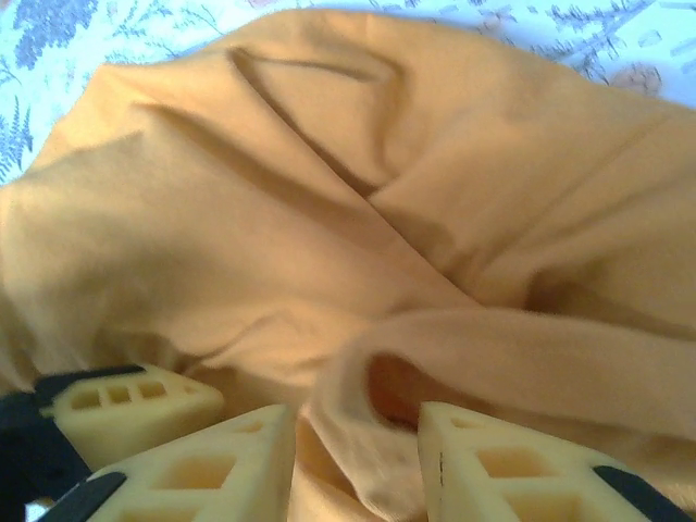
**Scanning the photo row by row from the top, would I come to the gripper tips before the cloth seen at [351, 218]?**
No.

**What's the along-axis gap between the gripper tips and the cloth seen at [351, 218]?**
Approx. 91 millimetres.

